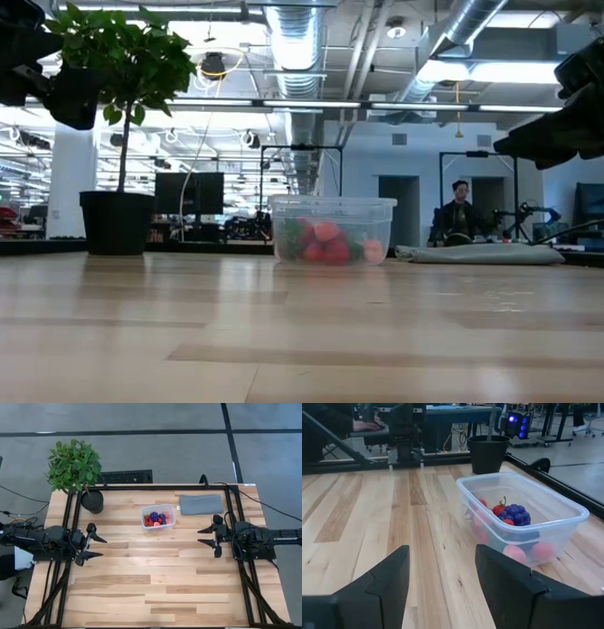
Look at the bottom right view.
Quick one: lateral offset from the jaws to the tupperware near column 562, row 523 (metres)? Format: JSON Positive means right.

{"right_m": 0.147}

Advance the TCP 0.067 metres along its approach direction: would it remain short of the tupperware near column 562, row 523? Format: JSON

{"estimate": true}

